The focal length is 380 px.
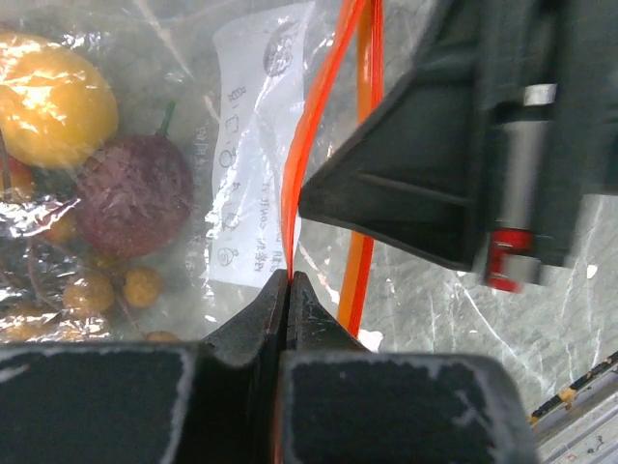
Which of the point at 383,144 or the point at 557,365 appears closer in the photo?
the point at 383,144

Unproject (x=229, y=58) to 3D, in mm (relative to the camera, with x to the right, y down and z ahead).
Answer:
(-45, -102, 217)

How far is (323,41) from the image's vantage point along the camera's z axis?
22.5cm

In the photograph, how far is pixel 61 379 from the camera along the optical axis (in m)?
0.033

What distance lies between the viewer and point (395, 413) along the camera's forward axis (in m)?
0.031

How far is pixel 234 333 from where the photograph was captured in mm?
86

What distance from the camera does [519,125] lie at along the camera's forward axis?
3.55 inches

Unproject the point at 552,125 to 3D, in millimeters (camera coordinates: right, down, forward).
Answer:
(55, -25, 84)

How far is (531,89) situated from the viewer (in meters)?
0.087

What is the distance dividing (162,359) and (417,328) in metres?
0.251

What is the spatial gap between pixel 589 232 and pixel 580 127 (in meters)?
0.246

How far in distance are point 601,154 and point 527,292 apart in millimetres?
223

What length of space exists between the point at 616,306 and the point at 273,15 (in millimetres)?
324

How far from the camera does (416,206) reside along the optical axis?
132 mm

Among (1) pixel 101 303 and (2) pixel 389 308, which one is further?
(2) pixel 389 308

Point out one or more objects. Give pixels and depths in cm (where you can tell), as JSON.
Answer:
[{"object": "zip-top bag", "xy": [256, 164], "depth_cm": 22.6}, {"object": "orange zip strip", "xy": [301, 142]}, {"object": "fake food", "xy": [135, 193], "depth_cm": 21.8}]

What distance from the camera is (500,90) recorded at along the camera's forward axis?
0.091 meters

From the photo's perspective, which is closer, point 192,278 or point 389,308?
point 192,278
